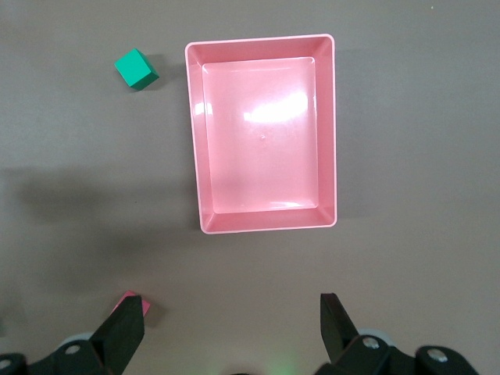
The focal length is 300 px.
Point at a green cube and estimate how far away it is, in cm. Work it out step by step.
Position in the image: (136, 69)
Opposite edges: (123, 79), (149, 61)
Size in pixels = √((149 - 123)² + (79 - 61)²) = 32 px
Real size ≈ 5.6 cm
Depth = focal length · real size / size in pixels = 300 · 5.6 / 32 = 52.5 cm
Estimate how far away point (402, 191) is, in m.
0.62
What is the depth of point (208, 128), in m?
0.60
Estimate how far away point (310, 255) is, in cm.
65.0
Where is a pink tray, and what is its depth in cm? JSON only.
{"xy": [266, 132], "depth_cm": 60.2}
